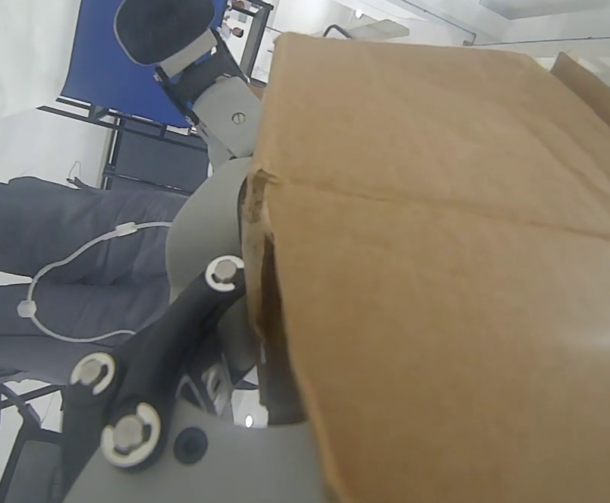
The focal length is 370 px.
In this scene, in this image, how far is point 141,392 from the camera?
2.66 inches

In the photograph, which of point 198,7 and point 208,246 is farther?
point 198,7

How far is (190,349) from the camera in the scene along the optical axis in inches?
3.05

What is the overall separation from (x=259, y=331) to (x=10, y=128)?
233.9cm

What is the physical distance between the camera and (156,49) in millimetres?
182

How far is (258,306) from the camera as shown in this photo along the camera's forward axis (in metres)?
0.087

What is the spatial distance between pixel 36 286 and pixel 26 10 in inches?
24.02

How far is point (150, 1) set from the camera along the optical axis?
0.167 m

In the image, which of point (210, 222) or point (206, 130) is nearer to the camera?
point (210, 222)

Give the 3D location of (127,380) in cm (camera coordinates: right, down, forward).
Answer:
(-3.4, 2.5, 7.0)

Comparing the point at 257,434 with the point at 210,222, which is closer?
the point at 257,434

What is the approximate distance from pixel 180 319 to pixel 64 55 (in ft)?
1.689

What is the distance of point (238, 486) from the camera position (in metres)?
0.058

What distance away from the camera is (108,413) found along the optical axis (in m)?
0.067

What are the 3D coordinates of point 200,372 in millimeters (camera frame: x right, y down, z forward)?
(-22, 26, 80)

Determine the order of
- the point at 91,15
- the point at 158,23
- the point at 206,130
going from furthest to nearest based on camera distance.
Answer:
the point at 91,15 > the point at 206,130 > the point at 158,23

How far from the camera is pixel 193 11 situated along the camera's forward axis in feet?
0.595

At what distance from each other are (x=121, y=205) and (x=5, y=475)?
1.248m

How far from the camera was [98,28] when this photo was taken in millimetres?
445

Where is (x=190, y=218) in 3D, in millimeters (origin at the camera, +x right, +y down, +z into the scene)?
(-37, -11, 115)

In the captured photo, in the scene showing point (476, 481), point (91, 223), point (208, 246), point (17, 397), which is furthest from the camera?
point (17, 397)

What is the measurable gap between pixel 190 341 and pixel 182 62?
0.182m

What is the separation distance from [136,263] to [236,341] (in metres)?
0.753
